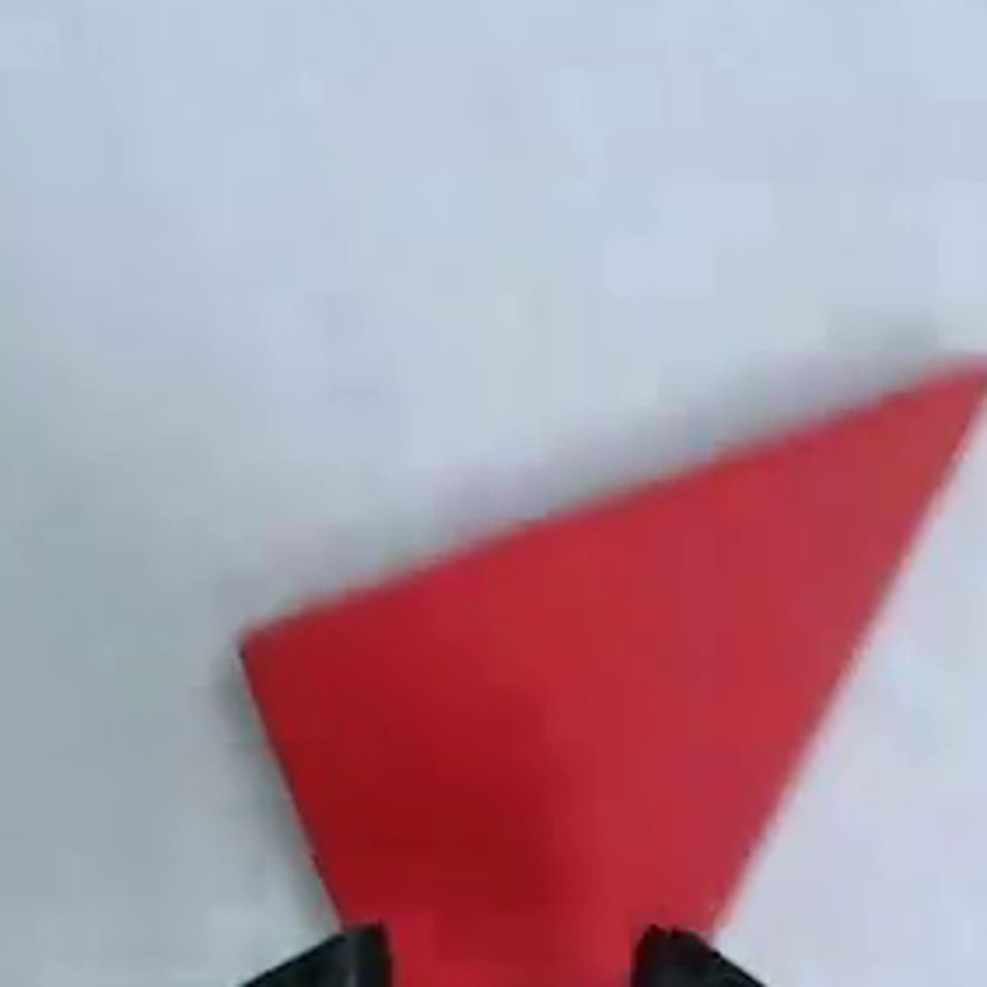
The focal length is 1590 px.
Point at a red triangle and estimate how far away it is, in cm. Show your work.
Pixel: (540, 740)
Edge pixels: (305, 613), (755, 846)
Size in the image = √((755 − 305)² + (846 − 613)²) = 507 px
Real size ≈ 4.6 cm
Depth = focal length × real size ÷ size in the image = 1590 × 4.6 ÷ 507 = 14.4 cm
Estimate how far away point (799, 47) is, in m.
0.128
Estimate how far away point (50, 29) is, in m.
0.134
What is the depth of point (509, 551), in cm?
13.9
